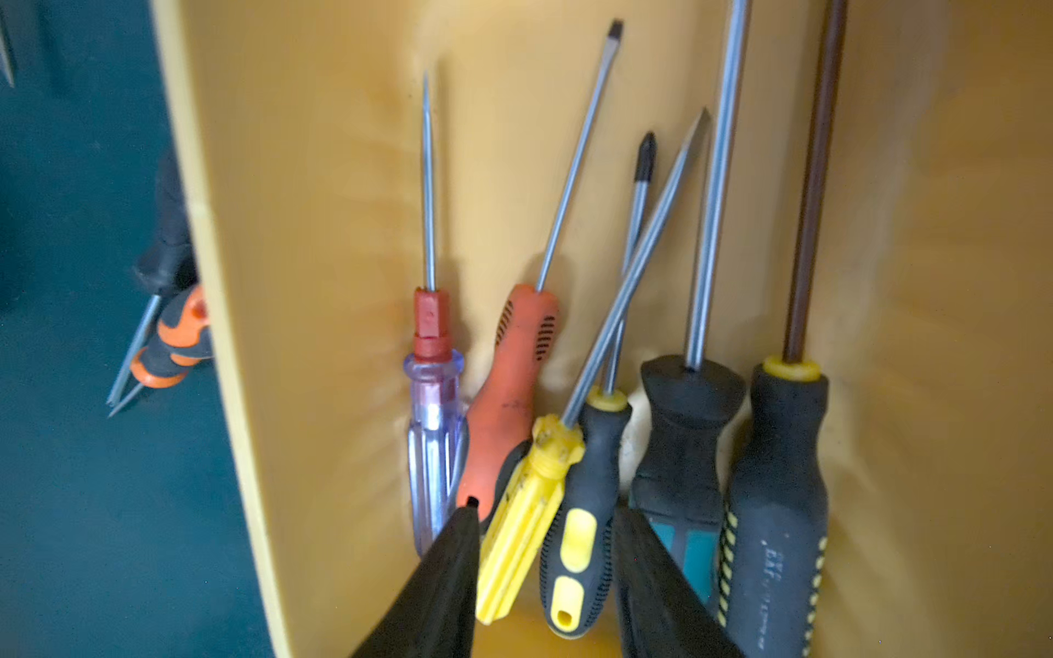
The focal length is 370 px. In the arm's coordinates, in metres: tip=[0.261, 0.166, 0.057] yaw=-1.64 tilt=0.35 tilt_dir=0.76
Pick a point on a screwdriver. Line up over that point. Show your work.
Screwdriver: at (587, 510)
Going straight down, the gripper lands at: (564, 480)
Gap right in the image ≈ 0.008 m
Gap up in the image ≈ -0.009 m
Image right, in the arm's axes = (cos(yaw), sin(yaw)) = (cos(-1.64), sin(-1.64)) = (-0.069, -0.998)
Image up, in the arm's axes = (-sin(yaw), cos(yaw)) = (0.998, -0.069)
Move = gap right × image right + gap up × image up = 0.008 × (-0.069, -0.998) + (-0.009) × (0.998, -0.069) = (-0.010, -0.007) m
New position = tip + move = (0.261, 0.166) + (-0.010, -0.007) = (0.251, 0.159) m
Length of the move = √((-0.010)² + (-0.007)²) = 0.012 m
Already lined up (within 0.02 m)? 0.012 < 0.02, so yes
